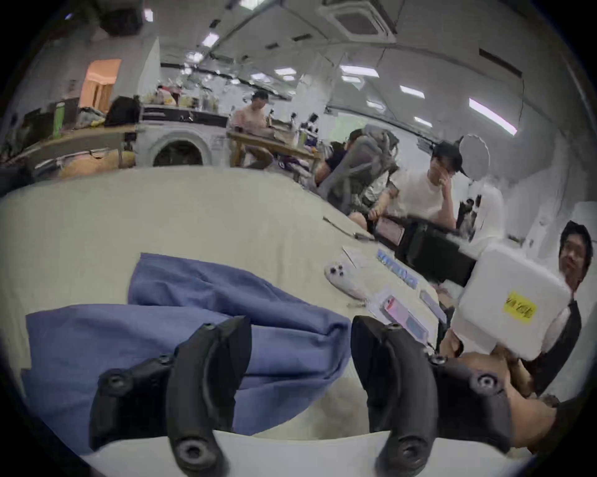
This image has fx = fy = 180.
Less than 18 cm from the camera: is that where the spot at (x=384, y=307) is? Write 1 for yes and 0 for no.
0

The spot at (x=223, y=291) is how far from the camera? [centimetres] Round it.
Close to 23 cm.

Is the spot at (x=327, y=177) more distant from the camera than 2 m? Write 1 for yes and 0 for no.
0

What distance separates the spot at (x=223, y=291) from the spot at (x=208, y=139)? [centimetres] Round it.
approx 111 cm

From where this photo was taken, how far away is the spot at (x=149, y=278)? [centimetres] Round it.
The camera is 22 cm from the spot at (x=149, y=278).

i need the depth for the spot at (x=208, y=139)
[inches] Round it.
That's 37 in.

